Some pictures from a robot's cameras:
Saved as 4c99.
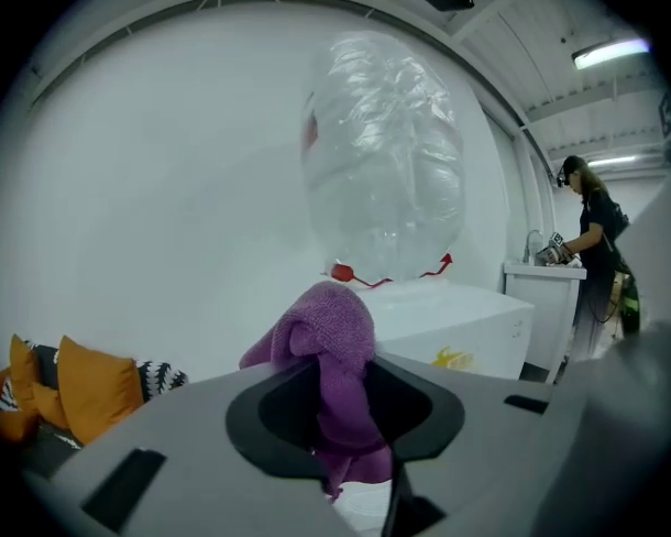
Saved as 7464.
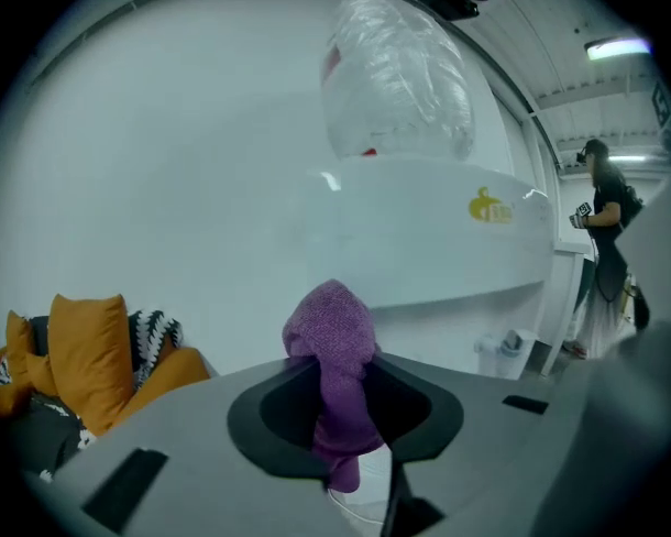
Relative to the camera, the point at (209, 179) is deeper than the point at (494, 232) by 22.1 cm.
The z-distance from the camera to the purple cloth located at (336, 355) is 8.3 cm.
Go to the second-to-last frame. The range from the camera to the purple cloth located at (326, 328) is 9.2 cm.
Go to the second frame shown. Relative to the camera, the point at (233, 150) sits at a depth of 31.1 cm.
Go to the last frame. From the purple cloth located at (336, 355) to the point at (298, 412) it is 3.7 cm.
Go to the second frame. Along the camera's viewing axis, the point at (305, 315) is 9.4 cm out.
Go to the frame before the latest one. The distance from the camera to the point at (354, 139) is 15.6 cm.
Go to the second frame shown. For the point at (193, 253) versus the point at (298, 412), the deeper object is the point at (193, 253).
